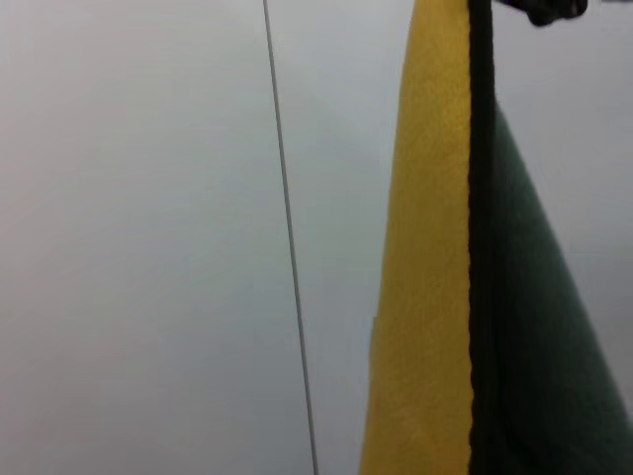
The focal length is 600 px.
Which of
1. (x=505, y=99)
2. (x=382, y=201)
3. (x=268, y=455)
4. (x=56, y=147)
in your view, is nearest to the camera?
(x=56, y=147)

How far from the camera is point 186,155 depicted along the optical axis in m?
0.573

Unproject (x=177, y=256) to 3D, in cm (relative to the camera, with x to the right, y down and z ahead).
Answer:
(-12.1, 1.4, 55.0)

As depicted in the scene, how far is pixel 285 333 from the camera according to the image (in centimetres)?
62.4

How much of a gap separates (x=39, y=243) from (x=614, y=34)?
799mm

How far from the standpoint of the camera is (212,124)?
600 millimetres

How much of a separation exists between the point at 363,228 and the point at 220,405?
301 mm

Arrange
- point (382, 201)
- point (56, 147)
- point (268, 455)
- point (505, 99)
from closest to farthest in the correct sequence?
point (56, 147) → point (268, 455) → point (382, 201) → point (505, 99)

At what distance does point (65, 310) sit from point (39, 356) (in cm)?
4.0

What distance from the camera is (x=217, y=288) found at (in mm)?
574

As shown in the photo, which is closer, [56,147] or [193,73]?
[56,147]

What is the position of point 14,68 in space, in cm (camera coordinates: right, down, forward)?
(-23.1, -13.5, 47.5)

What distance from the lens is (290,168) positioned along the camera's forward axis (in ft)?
2.197

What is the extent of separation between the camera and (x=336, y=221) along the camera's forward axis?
71.5cm

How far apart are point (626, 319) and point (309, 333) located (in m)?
0.460

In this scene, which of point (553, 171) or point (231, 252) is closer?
point (231, 252)

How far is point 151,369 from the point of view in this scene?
0.511 meters

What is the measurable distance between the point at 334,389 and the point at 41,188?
1.188 feet

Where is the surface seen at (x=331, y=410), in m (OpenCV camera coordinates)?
(0.023, 0.182, 0.649)

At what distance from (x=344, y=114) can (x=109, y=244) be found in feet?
1.208

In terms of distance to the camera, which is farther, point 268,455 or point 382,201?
point 382,201

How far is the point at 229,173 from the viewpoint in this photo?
0.607 meters

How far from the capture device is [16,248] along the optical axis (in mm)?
456
